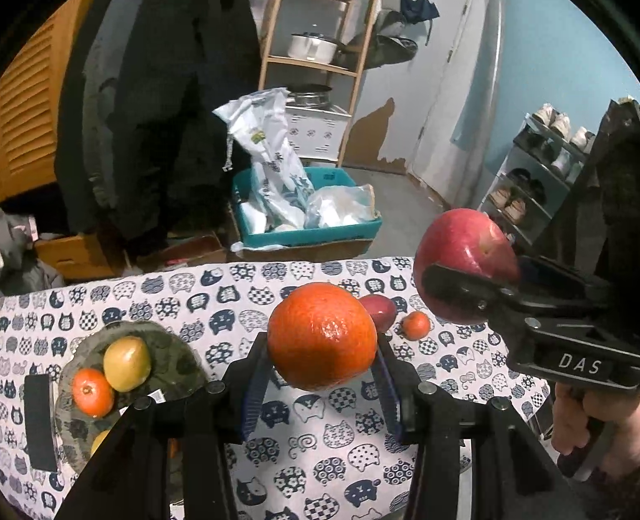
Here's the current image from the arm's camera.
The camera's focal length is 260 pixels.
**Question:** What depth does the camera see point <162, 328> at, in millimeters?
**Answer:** 266 mm from the camera.

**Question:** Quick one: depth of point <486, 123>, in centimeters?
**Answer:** About 113.4 cm from the camera.

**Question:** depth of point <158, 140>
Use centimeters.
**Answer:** The camera is 40.0 cm from point <158, 140>.

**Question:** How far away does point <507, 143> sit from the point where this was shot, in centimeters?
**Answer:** It's 107.7 cm away.

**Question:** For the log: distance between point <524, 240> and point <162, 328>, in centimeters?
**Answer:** I get 134.5 cm.

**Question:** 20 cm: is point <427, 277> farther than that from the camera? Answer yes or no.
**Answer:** No.

